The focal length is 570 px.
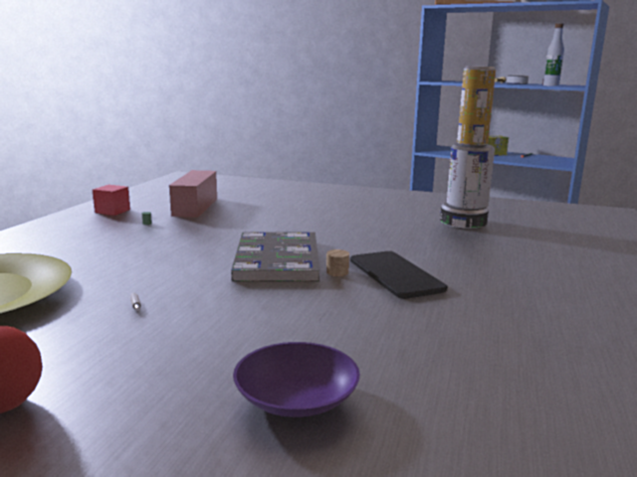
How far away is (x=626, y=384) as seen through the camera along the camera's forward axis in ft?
1.758

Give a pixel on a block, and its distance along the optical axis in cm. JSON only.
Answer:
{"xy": [193, 193], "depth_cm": 104.7}

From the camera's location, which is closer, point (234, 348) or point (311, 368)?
point (311, 368)

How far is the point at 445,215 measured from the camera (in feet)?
3.368

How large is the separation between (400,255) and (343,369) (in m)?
0.354

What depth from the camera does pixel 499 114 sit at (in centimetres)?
258.0

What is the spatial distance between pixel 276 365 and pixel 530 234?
62.7cm

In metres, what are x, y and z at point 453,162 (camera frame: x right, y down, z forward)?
(0.238, -0.134, 1.002)

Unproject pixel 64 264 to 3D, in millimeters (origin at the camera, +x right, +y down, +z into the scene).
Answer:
(-344, 36, 767)

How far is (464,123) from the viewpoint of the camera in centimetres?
97.9

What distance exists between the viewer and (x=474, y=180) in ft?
3.236

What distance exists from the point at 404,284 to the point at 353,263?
11.1cm

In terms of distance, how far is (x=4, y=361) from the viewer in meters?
0.451

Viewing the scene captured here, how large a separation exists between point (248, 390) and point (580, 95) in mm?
2420

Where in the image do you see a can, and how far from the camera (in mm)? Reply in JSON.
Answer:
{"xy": [463, 218], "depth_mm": 1004}

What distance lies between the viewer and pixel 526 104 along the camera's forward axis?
99.78 inches

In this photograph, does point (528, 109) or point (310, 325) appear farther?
point (528, 109)

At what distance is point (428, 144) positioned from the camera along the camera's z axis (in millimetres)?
2626

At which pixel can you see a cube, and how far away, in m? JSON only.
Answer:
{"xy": [110, 200], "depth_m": 1.054}

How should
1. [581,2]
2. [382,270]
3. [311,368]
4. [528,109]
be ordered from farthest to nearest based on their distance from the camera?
[528,109] > [581,2] > [382,270] > [311,368]
